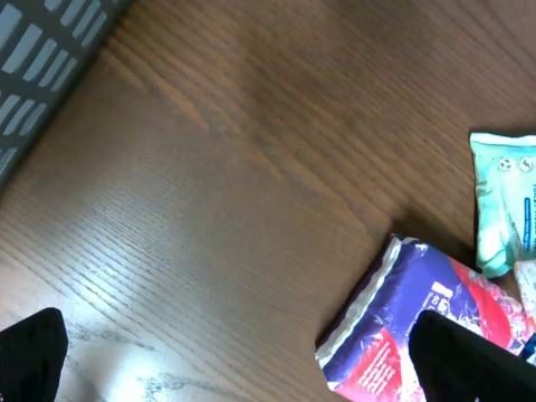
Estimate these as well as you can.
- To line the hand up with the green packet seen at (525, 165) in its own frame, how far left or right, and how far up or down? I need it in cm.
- It's 23.5 cm to the right and 3.0 cm down.
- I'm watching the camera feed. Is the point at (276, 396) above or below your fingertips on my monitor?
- The point at (276, 396) appears below the fingertips in the picture.
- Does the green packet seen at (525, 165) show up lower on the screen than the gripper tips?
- No.
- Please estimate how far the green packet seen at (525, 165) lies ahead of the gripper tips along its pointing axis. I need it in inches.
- 8.1 in in the pointing direction.
